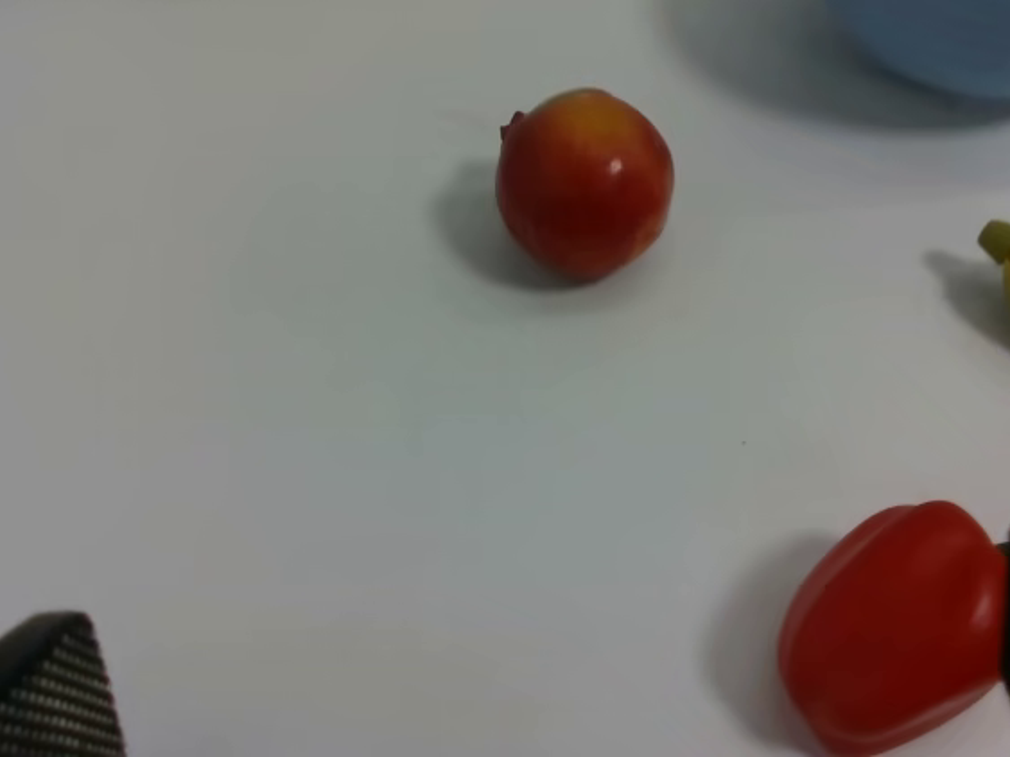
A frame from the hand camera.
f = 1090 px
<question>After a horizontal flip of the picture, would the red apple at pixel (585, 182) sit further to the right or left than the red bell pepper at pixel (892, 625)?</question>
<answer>right</answer>
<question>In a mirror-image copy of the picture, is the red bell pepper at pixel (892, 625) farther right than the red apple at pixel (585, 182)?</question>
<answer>no</answer>
